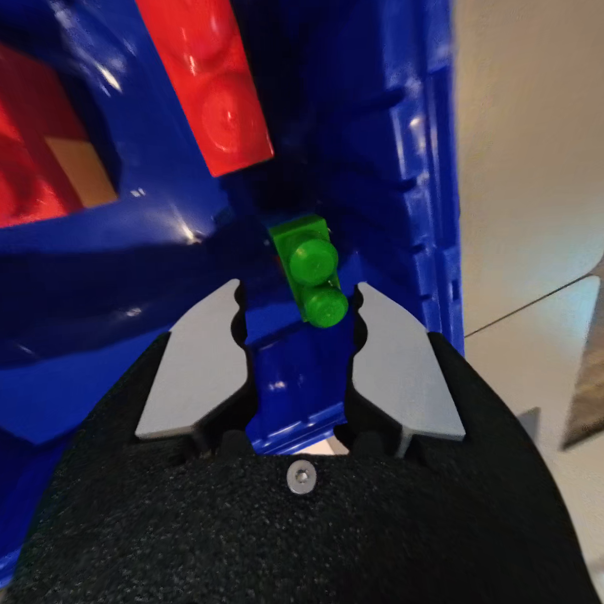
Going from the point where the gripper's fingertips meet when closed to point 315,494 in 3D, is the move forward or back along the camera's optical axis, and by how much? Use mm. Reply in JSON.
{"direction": "back", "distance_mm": 97}

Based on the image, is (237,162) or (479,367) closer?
(237,162)

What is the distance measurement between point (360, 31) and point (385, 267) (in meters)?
0.118

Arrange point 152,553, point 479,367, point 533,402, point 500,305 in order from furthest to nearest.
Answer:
point 533,402
point 479,367
point 500,305
point 152,553

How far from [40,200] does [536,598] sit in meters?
0.183

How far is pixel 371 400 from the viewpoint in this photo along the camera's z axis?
6.7 centimetres

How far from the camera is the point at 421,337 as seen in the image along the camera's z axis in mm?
88

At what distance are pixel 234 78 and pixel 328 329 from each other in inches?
7.27

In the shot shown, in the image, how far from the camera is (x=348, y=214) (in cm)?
18.9

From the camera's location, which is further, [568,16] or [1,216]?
[568,16]

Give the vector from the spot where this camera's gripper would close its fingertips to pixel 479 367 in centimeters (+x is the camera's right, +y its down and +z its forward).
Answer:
(24.5, 10.0, 20.6)

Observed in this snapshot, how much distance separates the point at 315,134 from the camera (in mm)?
168

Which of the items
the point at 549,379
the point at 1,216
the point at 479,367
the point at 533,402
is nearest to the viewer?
the point at 1,216

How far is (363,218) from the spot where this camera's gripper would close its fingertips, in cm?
6.6

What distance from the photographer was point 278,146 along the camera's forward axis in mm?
168

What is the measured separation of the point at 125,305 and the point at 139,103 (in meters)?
0.138

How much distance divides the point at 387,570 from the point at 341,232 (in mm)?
194

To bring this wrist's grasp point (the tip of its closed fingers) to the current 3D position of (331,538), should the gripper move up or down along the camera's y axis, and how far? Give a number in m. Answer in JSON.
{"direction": "down", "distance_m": 0.048}

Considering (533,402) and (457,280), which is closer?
(457,280)

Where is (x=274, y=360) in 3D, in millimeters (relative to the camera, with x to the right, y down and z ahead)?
(-25, 54, 232)

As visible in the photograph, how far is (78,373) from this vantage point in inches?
8.84

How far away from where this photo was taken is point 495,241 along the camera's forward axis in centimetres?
24.7

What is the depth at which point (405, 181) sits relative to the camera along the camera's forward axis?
0.358 ft

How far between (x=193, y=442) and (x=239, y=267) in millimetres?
159

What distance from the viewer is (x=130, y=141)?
151 mm

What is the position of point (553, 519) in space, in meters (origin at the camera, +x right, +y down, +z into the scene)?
(0.046, 0.040, 0.046)

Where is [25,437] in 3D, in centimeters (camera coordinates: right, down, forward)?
(-27.1, 13.3, 24.8)
